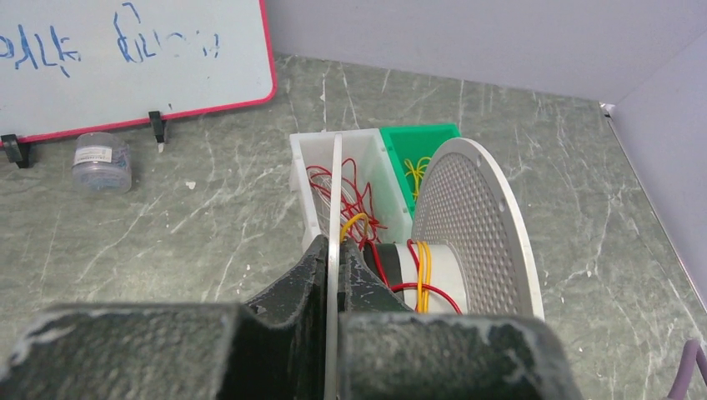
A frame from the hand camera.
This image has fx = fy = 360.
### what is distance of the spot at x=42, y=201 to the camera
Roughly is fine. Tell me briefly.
The depth is 415 mm.

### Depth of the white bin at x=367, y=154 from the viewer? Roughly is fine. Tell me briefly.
498 mm from the camera.

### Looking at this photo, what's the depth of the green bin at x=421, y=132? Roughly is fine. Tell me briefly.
500 mm or so.

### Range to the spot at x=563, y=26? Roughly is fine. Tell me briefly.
The spot at x=563, y=26 sits about 609 mm away.

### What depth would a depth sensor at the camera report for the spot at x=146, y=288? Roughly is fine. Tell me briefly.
The spot at x=146, y=288 sits about 397 mm away.

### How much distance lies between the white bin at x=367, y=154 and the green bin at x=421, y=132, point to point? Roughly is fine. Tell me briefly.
About 81 mm, straight-line.

